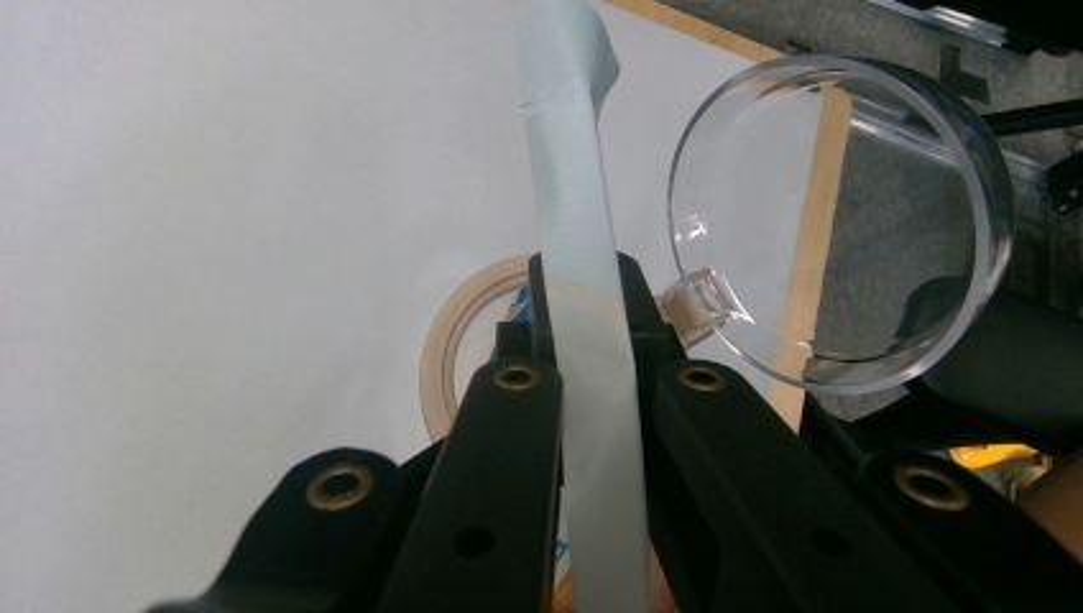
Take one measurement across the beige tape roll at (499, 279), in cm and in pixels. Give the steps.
Actual span ≈ 5.2 cm
Edges: (421, 412), (501, 260)
Apparent span = √((501 − 421)² + (412 − 260)²) = 172 px
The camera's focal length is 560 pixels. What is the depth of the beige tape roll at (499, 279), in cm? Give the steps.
Depth = focal length × actual span / apparent span = 560 × 5.2 / 172 = 16.9 cm
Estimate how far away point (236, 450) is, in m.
0.232
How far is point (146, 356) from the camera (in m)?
0.239
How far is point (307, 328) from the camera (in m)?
0.253
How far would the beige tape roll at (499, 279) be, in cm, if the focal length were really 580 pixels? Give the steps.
Depth = focal length × actual span / apparent span = 580 × 5.2 / 172 = 17.5 cm
